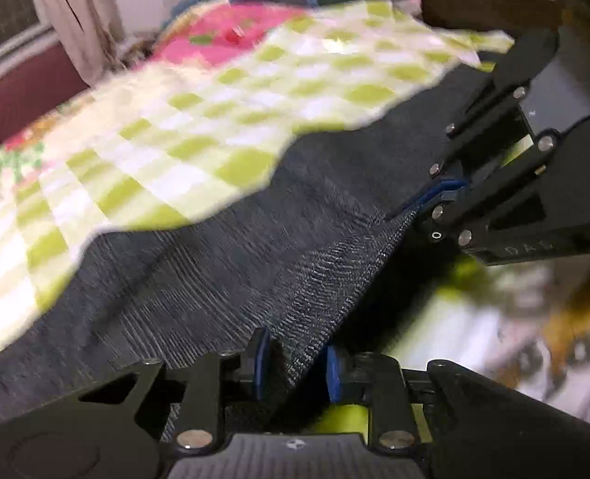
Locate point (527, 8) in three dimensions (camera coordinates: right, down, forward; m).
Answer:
(0.541, -0.554, 0.532)

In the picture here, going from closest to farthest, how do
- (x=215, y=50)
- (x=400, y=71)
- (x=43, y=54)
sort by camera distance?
(x=400, y=71)
(x=215, y=50)
(x=43, y=54)

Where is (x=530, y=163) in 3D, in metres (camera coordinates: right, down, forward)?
(0.085, -0.029, 0.102)

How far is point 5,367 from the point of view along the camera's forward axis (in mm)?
183

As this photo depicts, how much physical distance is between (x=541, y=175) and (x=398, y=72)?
472mm

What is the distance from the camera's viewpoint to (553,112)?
9.8 cm

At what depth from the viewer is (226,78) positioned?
64.2 cm

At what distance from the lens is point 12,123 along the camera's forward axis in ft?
4.62

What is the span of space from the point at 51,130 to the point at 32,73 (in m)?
1.32

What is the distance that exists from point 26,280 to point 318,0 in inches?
31.40

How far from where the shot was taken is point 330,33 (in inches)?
25.58

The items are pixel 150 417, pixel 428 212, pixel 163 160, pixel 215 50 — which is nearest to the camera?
pixel 150 417

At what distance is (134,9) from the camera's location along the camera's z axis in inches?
68.30

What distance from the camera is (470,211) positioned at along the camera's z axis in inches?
4.91

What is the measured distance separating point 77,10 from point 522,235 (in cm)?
230.4

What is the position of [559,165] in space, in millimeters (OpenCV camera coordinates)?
(88, -26, 88)

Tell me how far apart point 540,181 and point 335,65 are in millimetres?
548

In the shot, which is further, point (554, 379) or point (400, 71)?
point (400, 71)

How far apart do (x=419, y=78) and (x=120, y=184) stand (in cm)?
45.2

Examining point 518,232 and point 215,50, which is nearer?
point 518,232

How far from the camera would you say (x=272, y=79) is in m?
0.58

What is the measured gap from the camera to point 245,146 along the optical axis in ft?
1.25
